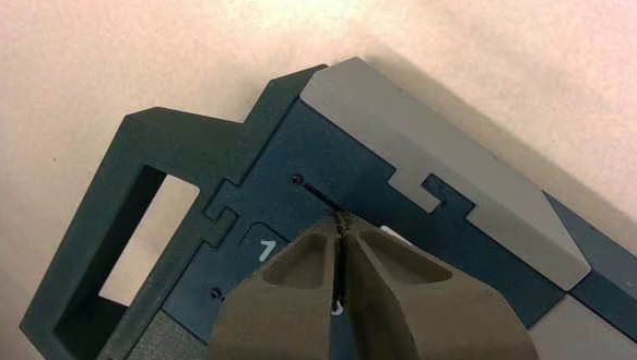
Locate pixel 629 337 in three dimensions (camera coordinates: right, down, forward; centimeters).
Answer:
(9.3, 4.7, 14.3)

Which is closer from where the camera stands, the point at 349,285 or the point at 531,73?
the point at 349,285

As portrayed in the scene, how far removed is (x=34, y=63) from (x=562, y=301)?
0.29 meters

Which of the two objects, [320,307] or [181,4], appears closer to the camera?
[320,307]

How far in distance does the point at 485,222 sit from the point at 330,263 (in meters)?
0.06

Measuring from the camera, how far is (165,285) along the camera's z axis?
176 millimetres

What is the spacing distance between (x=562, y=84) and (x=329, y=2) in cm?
11.1

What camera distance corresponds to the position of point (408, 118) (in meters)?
0.16

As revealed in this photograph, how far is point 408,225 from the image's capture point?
147mm

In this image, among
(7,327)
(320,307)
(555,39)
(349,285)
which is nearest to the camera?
(320,307)

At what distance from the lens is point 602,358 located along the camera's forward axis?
14.7 cm

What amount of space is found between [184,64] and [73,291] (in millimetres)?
122

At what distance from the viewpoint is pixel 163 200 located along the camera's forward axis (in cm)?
26.9

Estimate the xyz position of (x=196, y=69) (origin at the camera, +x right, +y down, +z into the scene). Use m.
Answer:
(-0.065, -0.059, 0.241)

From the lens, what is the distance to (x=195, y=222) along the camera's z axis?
0.541ft

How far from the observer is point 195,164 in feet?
0.52

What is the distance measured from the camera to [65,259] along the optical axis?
0.608ft

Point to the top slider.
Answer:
(396, 235)
